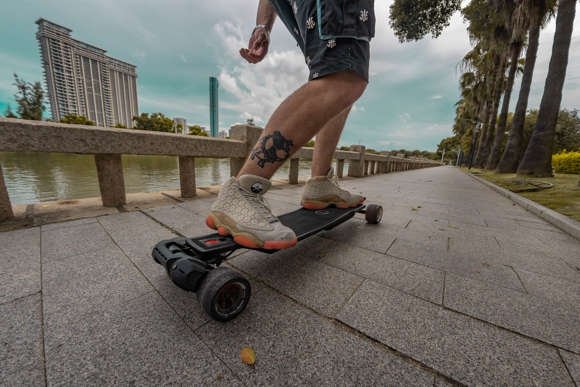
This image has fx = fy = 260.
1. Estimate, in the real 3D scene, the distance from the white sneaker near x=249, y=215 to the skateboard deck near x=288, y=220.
12.6 in
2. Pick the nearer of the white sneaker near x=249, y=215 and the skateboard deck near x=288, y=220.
the white sneaker
